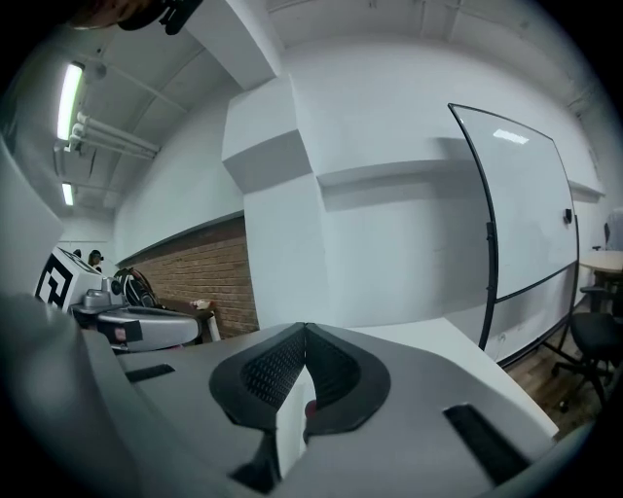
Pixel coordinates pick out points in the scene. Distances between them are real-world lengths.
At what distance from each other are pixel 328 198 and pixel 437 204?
606mm

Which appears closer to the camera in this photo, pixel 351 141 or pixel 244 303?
pixel 351 141

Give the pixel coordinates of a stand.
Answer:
[521, 225]

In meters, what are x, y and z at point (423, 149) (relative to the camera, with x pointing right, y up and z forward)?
(0.532, 0.478, 0.507)

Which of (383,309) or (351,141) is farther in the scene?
(383,309)

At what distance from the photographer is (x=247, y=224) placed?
732 mm

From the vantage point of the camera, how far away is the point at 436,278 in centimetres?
64.6

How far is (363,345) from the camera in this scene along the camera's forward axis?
0.235 feet

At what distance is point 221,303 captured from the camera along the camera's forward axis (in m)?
1.048

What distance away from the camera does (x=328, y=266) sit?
64.7cm

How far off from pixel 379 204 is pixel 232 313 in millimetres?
1256

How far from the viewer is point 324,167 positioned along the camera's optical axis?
0.635m

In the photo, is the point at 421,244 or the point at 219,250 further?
the point at 219,250

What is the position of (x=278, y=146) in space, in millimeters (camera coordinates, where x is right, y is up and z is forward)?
(-134, 444, 540)

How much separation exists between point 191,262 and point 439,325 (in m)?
1.771

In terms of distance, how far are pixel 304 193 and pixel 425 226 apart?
0.650 meters

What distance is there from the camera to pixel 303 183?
64.2cm

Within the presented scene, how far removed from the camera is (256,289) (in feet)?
2.386
